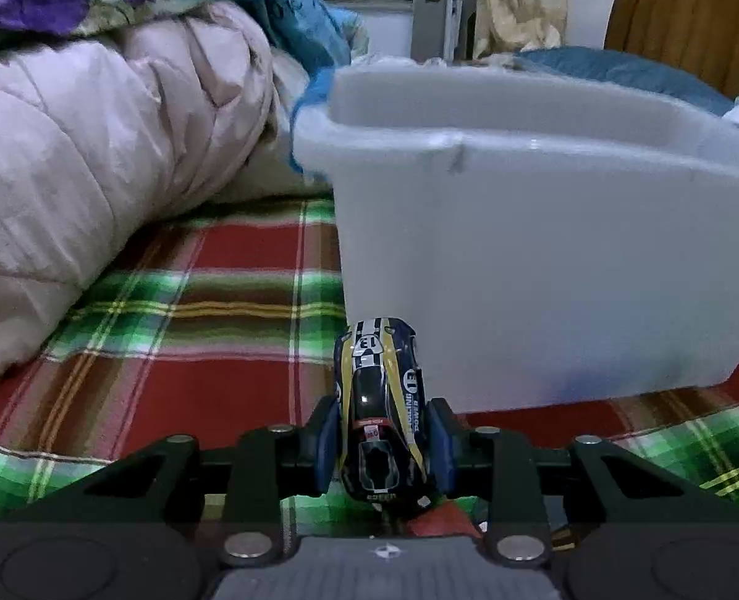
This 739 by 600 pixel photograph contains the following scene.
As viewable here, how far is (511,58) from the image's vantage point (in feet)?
3.975

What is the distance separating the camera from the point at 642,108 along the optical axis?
27.3cm

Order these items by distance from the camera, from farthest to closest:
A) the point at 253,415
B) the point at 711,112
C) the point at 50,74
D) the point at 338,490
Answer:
1. the point at 711,112
2. the point at 50,74
3. the point at 253,415
4. the point at 338,490

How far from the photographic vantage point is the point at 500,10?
151.1cm

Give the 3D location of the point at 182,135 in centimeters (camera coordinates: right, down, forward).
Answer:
(-14.8, -12.9, 32.5)

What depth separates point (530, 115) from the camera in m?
0.280

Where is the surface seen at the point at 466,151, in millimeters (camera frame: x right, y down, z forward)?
(28, -43, 125)

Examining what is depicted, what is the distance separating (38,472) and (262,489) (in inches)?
6.96

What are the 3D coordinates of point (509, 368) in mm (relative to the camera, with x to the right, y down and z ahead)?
(62, 30, 197)

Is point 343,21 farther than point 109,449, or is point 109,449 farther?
point 343,21

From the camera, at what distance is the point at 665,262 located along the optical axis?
15.9 centimetres

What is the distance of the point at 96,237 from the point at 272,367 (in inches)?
6.16

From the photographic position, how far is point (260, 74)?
0.360 metres

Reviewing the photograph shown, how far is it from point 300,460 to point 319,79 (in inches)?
6.72

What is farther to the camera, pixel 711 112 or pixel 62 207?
pixel 711 112

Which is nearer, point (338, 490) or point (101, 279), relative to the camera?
point (338, 490)

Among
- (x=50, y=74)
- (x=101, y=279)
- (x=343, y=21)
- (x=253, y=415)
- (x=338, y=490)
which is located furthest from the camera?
(x=343, y=21)

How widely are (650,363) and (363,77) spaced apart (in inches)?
9.20

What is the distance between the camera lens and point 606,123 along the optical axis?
281 millimetres

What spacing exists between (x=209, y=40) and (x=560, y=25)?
1970 millimetres

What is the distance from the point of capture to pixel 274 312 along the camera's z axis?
28.0 cm

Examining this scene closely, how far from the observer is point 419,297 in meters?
0.170

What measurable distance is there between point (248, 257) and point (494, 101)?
8.16 inches
